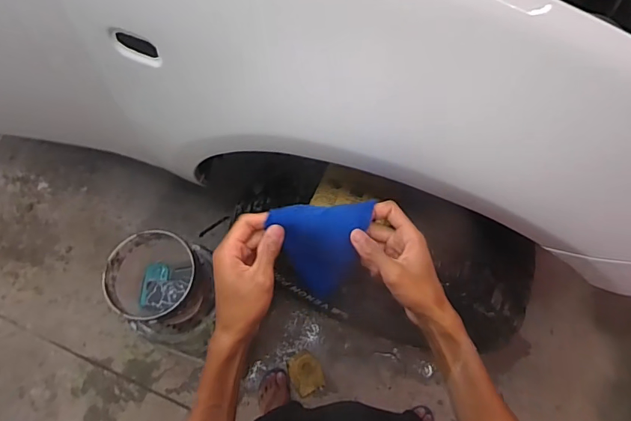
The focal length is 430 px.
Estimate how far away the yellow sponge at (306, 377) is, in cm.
153.8
